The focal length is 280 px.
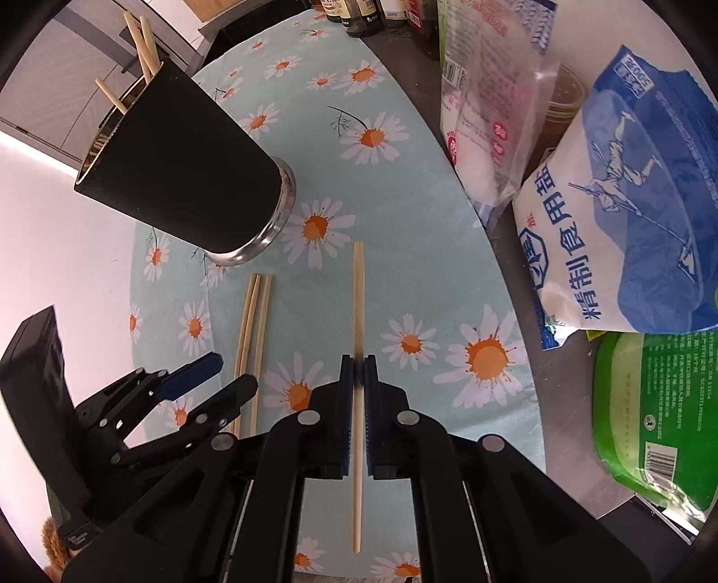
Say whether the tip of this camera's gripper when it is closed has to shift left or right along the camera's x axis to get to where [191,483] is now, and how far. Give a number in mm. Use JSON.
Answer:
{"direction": "left", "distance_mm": 44}

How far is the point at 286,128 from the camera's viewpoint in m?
0.25

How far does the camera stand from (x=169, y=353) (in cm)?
24.7

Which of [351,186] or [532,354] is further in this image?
[351,186]

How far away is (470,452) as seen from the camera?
0.07 meters

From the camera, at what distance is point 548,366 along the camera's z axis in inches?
5.94

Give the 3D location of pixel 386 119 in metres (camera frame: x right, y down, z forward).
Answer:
(0.028, -0.164, 0.215)

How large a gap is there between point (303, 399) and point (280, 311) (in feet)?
0.23

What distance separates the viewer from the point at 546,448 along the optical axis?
137 mm

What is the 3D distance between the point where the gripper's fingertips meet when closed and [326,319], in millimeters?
77

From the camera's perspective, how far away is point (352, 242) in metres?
0.20

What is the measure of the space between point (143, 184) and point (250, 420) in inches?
7.73

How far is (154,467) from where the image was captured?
3.55 inches

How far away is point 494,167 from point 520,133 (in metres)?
0.04

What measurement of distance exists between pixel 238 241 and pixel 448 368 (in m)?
0.19

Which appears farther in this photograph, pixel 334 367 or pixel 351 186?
pixel 351 186

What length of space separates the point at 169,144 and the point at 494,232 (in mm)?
217

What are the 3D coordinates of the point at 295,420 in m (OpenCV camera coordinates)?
(-0.018, 0.037, 0.076)

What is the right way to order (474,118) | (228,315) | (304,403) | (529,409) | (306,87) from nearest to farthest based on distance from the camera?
(474,118), (529,409), (304,403), (228,315), (306,87)

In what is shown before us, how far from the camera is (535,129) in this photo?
0.294 feet

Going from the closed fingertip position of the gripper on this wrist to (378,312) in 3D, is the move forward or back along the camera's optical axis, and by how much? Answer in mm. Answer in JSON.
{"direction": "forward", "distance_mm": 61}

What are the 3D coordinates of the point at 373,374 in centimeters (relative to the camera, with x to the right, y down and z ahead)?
(0.7, 3.0, 10.5)

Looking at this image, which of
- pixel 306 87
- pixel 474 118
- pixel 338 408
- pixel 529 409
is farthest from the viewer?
pixel 306 87

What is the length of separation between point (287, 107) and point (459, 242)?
0.825 ft

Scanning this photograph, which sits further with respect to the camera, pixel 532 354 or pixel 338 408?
pixel 532 354

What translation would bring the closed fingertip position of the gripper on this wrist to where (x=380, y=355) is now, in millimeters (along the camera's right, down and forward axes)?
(15, 3, 55)

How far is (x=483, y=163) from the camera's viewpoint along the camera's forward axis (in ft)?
0.47
